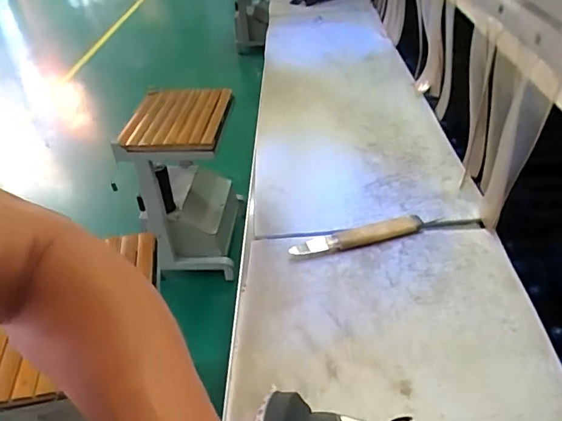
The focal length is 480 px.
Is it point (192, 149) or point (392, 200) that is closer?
point (392, 200)

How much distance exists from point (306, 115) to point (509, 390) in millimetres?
668

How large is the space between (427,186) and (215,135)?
0.819 m

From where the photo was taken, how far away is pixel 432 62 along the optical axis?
2.965 ft

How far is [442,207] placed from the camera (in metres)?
0.638

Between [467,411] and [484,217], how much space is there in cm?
26.6

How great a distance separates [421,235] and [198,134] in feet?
2.791

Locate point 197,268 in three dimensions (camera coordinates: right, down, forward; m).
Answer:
(-0.280, 0.194, 1.626)

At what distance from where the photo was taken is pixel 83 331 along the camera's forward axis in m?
0.321

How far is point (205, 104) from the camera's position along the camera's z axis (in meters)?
1.513

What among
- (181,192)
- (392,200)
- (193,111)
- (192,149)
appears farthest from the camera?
(181,192)

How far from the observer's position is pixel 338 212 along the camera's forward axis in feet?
2.121

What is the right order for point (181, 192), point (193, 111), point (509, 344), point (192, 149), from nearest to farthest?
point (509, 344), point (192, 149), point (193, 111), point (181, 192)

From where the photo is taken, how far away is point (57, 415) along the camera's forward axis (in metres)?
0.856

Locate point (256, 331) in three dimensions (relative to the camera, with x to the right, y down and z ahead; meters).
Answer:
(-0.025, 0.123, 0.492)

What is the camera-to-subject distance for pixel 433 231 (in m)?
0.602

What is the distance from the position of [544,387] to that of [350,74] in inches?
30.98

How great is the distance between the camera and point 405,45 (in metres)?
1.123

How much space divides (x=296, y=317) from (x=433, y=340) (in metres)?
0.137

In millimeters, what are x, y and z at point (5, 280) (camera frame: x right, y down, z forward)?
(-171, 43, 301)

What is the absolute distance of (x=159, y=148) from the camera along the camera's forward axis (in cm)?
134.2
